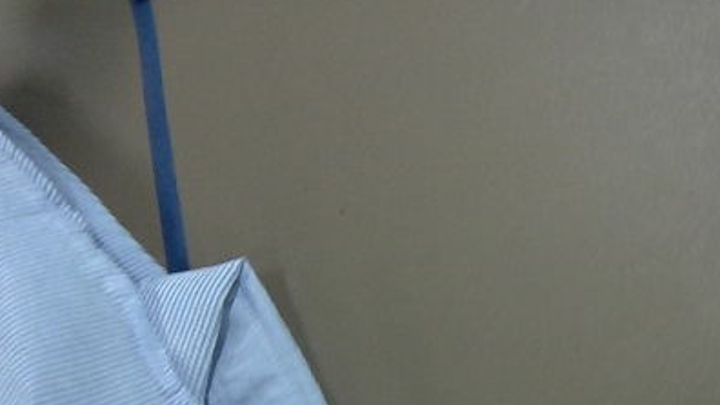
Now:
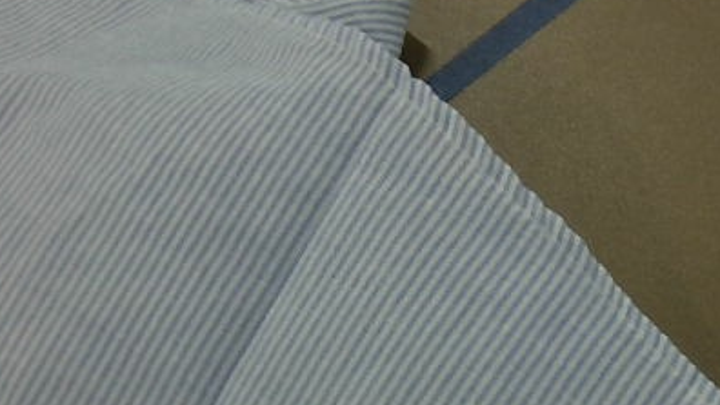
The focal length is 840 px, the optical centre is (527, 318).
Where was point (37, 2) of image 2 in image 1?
out of view
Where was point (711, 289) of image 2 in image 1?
out of view
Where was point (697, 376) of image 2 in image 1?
out of view
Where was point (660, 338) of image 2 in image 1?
out of view
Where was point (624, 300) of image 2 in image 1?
out of view
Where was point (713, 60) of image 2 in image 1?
out of view
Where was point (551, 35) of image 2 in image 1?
out of view
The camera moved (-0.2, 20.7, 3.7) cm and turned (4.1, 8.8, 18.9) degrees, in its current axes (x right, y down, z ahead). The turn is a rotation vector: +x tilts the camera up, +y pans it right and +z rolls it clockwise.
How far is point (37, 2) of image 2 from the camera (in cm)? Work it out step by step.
In image 1: out of view, so can't triangulate
Estimated depth ~ 23.7 cm
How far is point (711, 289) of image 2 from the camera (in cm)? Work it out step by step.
In image 1: out of view, so can't triangulate
Estimated depth ~ 18.4 cm
